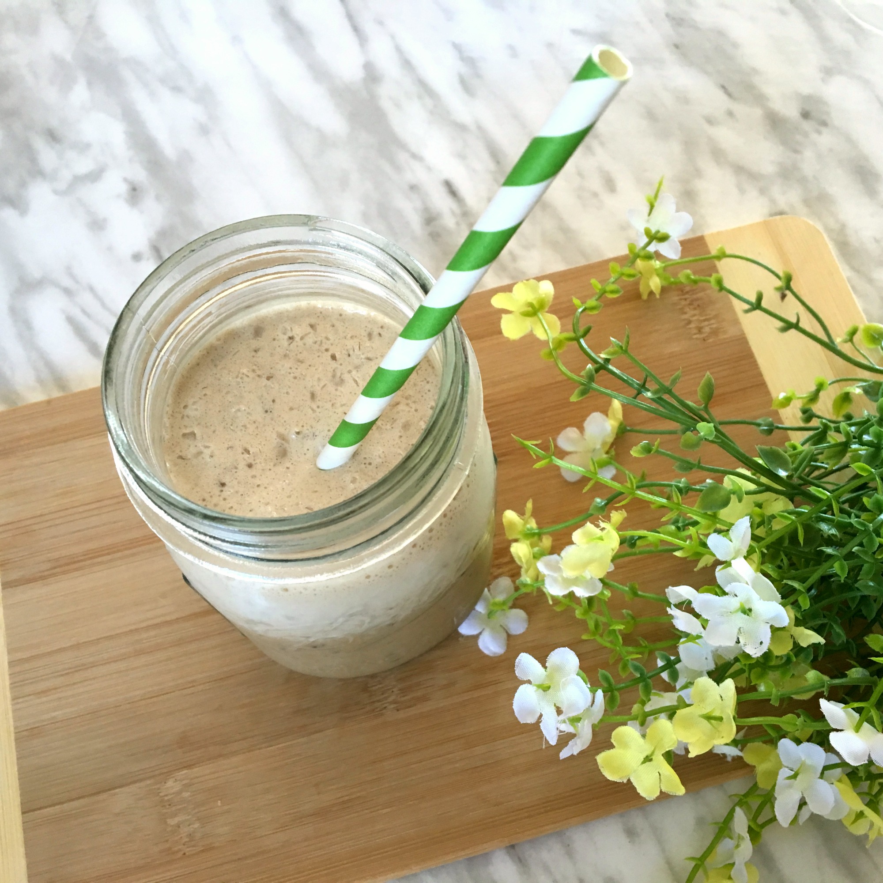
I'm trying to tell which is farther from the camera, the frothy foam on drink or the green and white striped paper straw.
frothy foam on drink
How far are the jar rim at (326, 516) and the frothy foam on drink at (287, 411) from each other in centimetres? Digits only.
6.6
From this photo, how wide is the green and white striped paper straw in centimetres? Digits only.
0.7
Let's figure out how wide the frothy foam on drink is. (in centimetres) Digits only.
7.6
